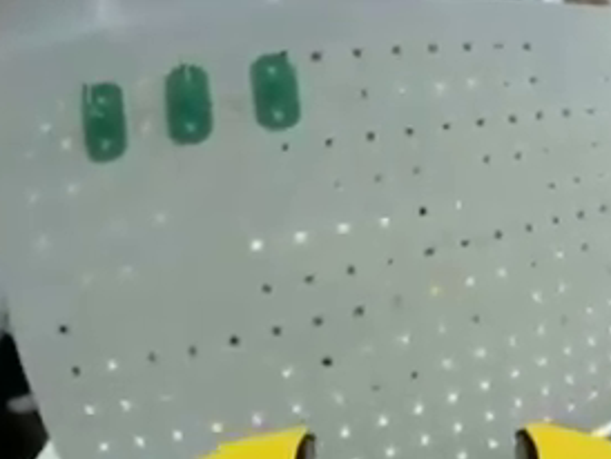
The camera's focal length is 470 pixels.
depth order the spot at pixel (482, 143) vs the spot at pixel (59, 246) - farther ... spot at pixel (482, 143)
the mounting plate located at (424, 226) range from camera (centimeters) ... 28.7
the spot at pixel (101, 5) range from camera (centimeters) ... 240.7
the spot at pixel (88, 426) depth value (centimeters) ... 25.8
camera depth of the spot at pixel (277, 10) (centimeters) ... 26.3
spatial distance the mounting plate located at (424, 226) to the spot at pixel (282, 330) (centimeters) ... 10.8
